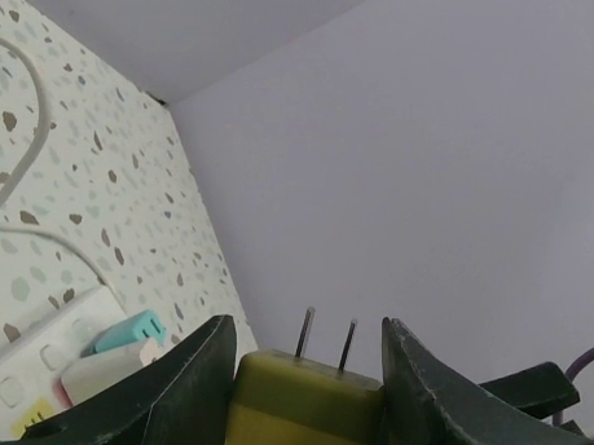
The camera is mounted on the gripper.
Query: Which object lies further away from the lens, the spot at (71, 361) or the spot at (589, 245)?
Result: Comparing how far the spot at (71, 361) and the spot at (589, 245) are from the camera, the farther is the spot at (589, 245).
Query: Is the spot at (70, 113) farther from the camera than the spot at (581, 45)?
Result: No
Query: Who's farther from the camera here, the spot at (319, 44) or the spot at (479, 330)?
Result: Out of the spot at (319, 44) and the spot at (479, 330), the one further from the camera is the spot at (319, 44).
